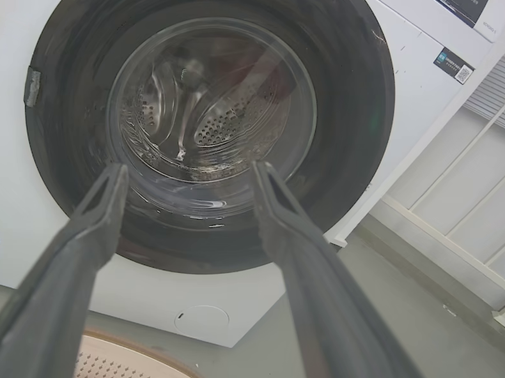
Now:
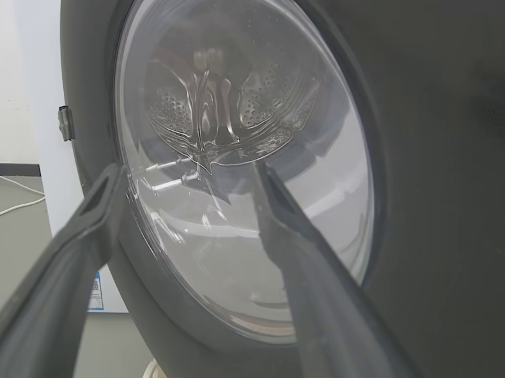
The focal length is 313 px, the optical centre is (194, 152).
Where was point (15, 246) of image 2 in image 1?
out of view
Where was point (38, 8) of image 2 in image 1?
out of view
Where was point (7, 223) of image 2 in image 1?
out of view
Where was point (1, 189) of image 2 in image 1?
out of view
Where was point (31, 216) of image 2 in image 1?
out of view
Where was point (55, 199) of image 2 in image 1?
out of view
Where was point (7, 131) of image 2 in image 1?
out of view
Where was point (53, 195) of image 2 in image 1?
out of view
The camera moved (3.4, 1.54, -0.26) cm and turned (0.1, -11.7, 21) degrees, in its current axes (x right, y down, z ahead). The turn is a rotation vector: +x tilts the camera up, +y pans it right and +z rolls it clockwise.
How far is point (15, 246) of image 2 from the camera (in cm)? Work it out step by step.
In image 1: out of view, so can't triangulate
Estimated depth ≈ 85.6 cm
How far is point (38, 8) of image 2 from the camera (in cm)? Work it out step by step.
In image 1: out of view, so can't triangulate
Estimated depth ≈ 39.3 cm
